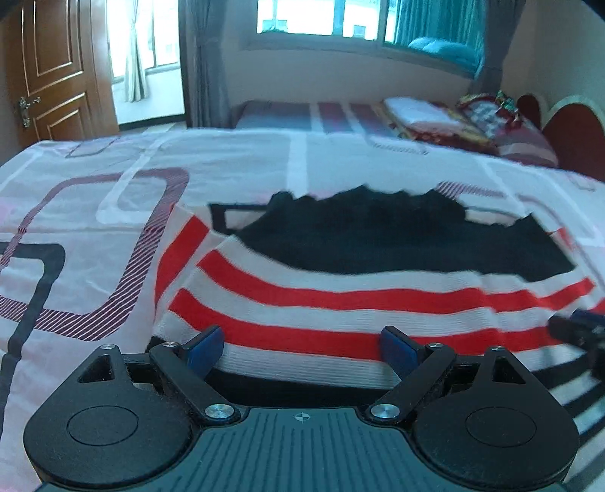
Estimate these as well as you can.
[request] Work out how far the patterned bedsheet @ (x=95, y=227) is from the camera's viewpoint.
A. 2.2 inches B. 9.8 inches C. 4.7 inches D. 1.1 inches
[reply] B
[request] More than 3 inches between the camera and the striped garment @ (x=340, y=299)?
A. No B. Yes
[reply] B
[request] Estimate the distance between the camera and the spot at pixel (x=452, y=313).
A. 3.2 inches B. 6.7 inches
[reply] B
